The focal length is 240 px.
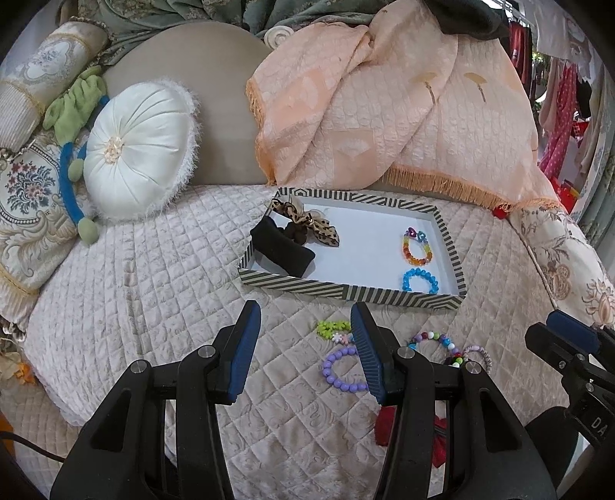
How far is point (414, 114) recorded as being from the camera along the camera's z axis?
1.311 ft

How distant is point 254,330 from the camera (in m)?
0.10

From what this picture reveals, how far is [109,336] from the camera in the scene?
0.26 meters

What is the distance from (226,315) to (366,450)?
242mm

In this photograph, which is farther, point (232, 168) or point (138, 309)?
point (232, 168)

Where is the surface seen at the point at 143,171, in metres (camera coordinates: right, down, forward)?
(-0.358, -0.179, 0.417)

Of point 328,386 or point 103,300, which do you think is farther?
point 103,300

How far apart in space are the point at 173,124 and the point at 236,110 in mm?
158

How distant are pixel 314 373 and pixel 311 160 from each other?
44.3 cm

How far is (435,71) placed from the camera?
1.200ft

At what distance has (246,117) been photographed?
50.1cm

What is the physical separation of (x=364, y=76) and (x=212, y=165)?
0.45 m

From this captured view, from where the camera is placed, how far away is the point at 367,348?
0.09 meters

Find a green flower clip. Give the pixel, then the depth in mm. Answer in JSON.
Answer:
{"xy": [331, 327], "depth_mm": 286}

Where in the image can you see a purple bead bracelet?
[340, 371]

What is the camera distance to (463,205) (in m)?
0.52

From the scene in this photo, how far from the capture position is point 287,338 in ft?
0.92

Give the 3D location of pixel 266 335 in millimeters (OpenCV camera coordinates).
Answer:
(-47, 104, 282)

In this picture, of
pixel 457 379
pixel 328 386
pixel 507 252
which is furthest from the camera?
pixel 507 252
